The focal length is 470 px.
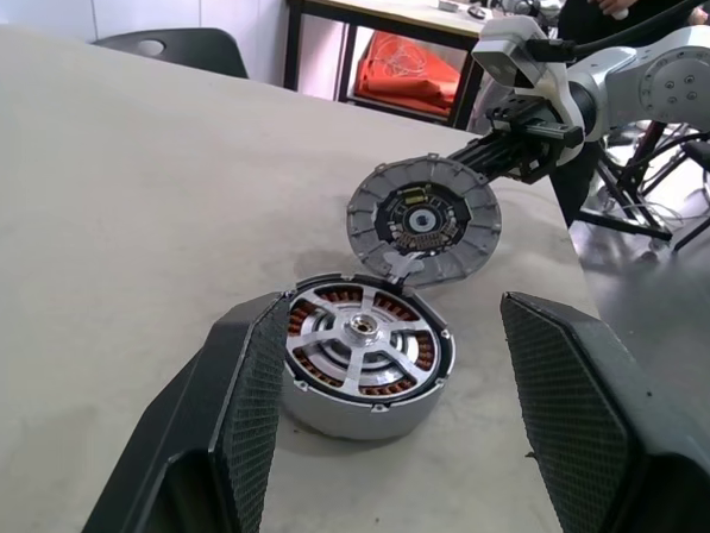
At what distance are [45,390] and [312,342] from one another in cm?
10.9

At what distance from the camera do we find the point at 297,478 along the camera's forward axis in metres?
0.173

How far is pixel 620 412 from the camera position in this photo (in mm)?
61

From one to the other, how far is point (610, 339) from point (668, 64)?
338 millimetres

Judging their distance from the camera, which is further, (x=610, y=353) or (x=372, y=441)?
(x=372, y=441)

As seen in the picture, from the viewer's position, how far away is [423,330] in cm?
22.2

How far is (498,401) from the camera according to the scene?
0.222m

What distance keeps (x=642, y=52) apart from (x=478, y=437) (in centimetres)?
31.8

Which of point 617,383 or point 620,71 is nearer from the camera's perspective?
point 617,383

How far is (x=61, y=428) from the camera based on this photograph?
173 millimetres

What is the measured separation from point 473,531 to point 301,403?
7.9cm

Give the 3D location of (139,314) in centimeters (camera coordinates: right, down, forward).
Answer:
(-10.6, 2.4, 22.8)

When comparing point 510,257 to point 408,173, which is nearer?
point 408,173

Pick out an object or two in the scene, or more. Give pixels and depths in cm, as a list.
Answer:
- spoked rotor (363, 336): 20.7 cm

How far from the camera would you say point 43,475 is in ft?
0.518

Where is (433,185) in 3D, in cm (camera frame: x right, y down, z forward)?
(4.3, -4.5, 25.7)

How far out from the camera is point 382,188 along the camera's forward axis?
0.864 ft

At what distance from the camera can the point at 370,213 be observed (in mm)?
265
